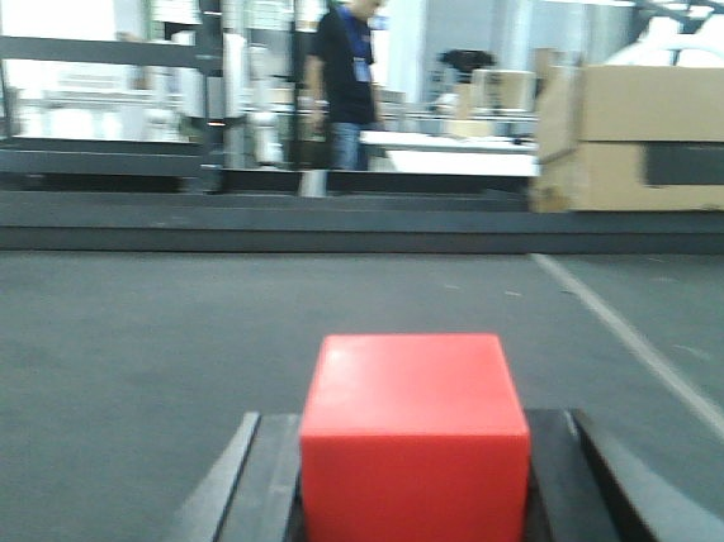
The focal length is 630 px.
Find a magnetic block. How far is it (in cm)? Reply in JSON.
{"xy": [415, 433], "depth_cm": 9.1}
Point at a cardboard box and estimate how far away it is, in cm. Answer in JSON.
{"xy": [599, 177], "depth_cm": 114.2}
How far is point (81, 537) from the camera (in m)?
0.47
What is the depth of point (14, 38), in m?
1.59
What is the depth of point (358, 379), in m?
0.10
